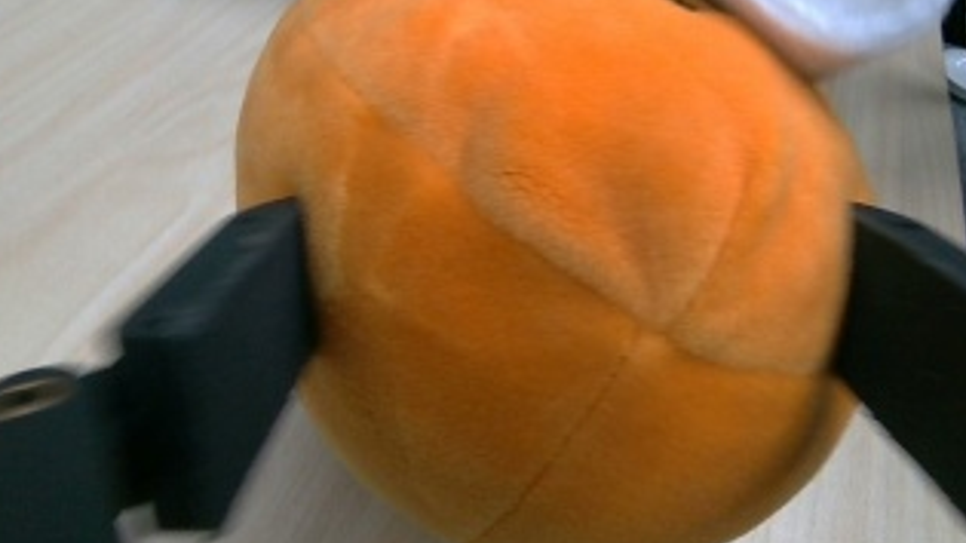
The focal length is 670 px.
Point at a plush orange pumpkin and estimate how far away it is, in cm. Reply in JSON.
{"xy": [532, 237], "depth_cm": 7.0}
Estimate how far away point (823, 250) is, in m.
0.08
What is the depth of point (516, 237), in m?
0.07
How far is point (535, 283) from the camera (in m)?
0.07
